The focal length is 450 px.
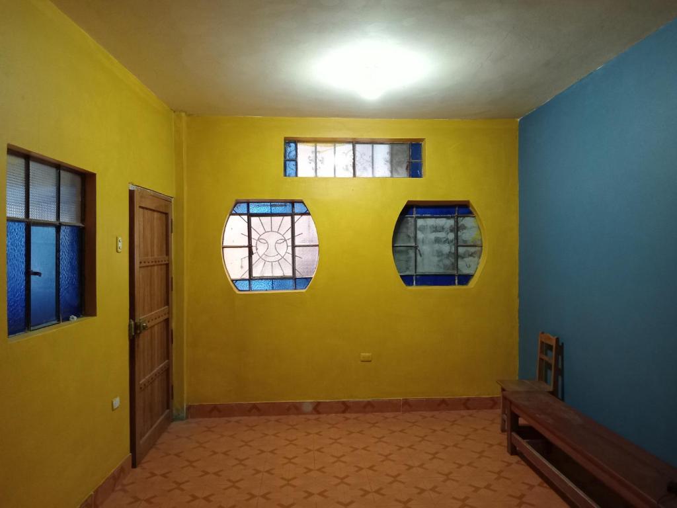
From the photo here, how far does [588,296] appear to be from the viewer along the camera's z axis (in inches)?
135

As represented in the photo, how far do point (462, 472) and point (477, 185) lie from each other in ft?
8.72

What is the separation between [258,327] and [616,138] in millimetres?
3345

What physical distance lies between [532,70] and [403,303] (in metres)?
2.33

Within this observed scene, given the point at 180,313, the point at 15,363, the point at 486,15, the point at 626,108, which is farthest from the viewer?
the point at 180,313

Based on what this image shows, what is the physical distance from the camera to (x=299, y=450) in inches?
144

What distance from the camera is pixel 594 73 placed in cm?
329

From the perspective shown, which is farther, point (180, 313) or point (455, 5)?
point (180, 313)

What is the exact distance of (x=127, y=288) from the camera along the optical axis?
131 inches

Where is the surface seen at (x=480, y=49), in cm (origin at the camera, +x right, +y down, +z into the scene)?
(92, -133, 294)

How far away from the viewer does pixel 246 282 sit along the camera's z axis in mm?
4582

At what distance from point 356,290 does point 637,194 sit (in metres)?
2.46

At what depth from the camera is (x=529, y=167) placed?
171 inches

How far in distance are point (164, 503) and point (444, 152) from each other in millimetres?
3775

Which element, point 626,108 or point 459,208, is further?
point 459,208

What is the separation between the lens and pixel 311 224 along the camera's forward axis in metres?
4.60

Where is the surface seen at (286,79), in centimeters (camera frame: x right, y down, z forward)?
(-39, -132, 343)

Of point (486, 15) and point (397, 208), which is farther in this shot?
point (397, 208)

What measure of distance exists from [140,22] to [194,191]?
6.41 feet

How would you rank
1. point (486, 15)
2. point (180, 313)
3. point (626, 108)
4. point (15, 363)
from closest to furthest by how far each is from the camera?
point (15, 363), point (486, 15), point (626, 108), point (180, 313)

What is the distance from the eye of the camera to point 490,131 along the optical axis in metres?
4.56

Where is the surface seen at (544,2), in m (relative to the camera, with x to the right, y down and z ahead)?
(1.09, -1.33, 2.40)

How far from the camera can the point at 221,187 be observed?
4.37 m
